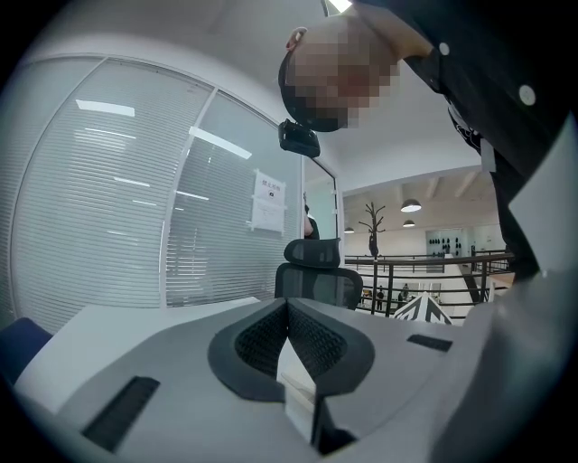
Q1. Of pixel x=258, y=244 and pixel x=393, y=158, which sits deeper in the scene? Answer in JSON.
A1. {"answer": "pixel x=393, y=158"}

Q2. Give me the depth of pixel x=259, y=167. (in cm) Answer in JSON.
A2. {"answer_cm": 101.4}

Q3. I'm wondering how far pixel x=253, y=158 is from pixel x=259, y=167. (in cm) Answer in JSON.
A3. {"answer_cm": 8.7}

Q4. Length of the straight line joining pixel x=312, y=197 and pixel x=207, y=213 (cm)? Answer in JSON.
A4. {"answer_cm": 124.4}

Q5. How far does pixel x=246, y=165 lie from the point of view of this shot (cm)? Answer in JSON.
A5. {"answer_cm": 93.0}

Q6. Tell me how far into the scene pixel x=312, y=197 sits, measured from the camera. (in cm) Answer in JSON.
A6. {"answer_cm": 164.4}

